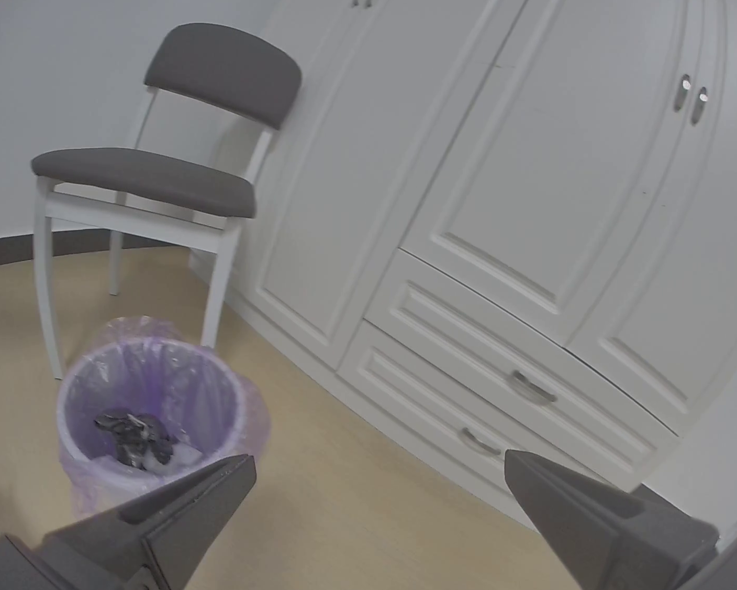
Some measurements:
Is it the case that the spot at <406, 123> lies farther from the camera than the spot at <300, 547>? Yes.
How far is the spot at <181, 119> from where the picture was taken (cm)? 84cm.
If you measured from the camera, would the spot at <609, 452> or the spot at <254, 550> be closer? The spot at <254, 550>.
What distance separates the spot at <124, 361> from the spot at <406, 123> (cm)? 67cm.
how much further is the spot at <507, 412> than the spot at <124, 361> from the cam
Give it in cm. 22cm.
